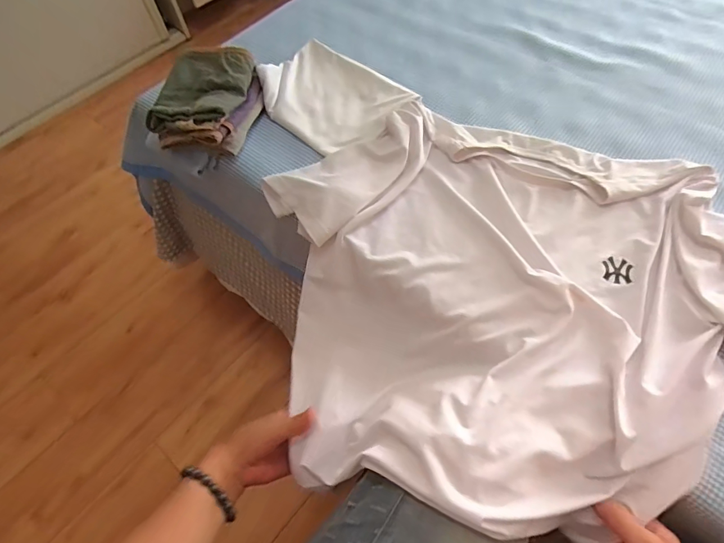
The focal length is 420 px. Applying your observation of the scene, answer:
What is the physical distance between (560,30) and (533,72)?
0.125 metres

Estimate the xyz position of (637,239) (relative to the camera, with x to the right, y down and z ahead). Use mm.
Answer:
(320, -38, 485)

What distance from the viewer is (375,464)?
40.7 cm

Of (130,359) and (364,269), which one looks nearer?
(364,269)

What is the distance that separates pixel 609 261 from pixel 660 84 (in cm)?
34.9

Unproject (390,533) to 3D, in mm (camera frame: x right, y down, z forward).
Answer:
(25, 234, 372)

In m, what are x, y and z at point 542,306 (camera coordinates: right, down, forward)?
(0.194, 0.038, 0.449)

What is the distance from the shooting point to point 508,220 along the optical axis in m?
0.502

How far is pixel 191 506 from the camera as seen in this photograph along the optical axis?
1.330 ft

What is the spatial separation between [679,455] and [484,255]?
10.20 inches

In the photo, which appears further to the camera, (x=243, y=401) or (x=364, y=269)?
(x=243, y=401)

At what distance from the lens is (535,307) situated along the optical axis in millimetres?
450

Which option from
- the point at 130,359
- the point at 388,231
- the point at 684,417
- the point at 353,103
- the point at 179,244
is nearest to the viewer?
the point at 684,417

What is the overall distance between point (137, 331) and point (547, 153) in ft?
3.114

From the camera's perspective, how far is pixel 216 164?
58.8 centimetres

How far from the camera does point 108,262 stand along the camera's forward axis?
1.090m

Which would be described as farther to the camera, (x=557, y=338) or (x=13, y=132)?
(x=13, y=132)

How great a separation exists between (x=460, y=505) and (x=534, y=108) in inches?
21.03

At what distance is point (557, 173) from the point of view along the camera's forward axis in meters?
0.542

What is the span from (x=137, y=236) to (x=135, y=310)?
0.198 metres

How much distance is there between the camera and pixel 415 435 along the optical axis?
0.396 m

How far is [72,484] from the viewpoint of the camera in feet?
2.763

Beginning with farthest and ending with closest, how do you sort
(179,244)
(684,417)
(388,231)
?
1. (179,244)
2. (388,231)
3. (684,417)
